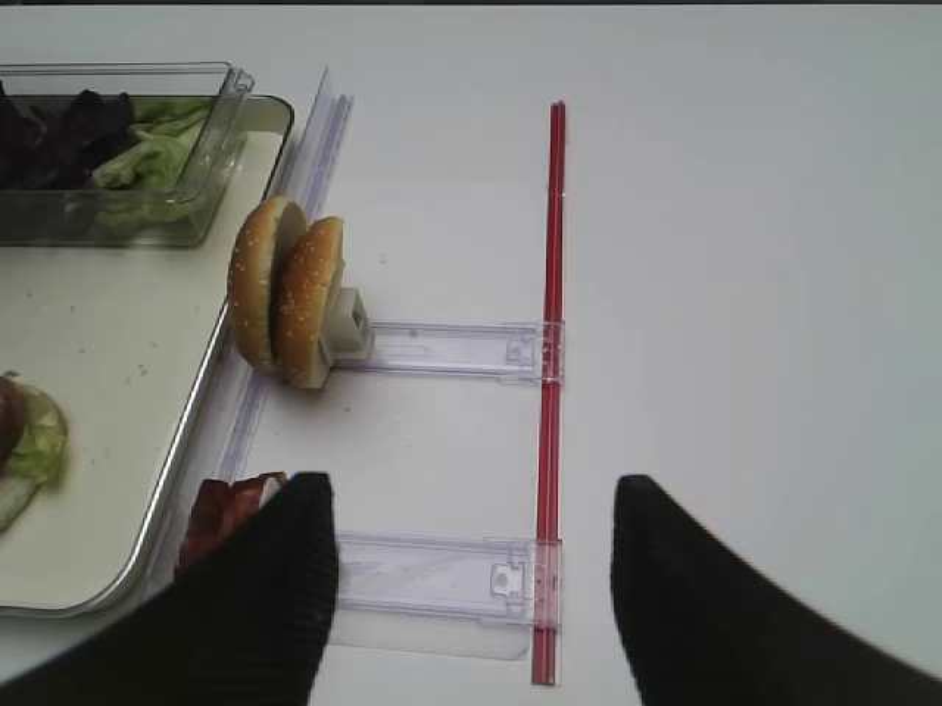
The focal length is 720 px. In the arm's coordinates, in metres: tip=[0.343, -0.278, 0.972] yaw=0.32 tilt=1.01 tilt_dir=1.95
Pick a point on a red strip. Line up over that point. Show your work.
Red strip: pixel (548, 496)
Spot straight below the gripper: (516, 699)
Offset right in the picture: about 0.018 m
Offset up in the picture: about 0.085 m
Picture right, in the arm's axes = (cos(yaw), sin(yaw)) = (cos(0.32), sin(0.32)) = (0.949, 0.315)
Picture up, in the arm's axes = (-sin(yaw), cos(yaw)) = (-0.315, 0.949)
Move = offset right * picture right + offset up * picture up = 0.018 * (0.949, 0.315) + 0.085 * (-0.315, 0.949) = (-0.010, 0.086) m
Target = tip + move = (0.343, -0.278) + (-0.010, 0.086) = (0.333, -0.192) m
Distance to move = sqrt((-0.010)^2 + 0.086^2) = 0.087 m
Lined up already (within 0.02 m)? 0.087 >= 0.02, so no
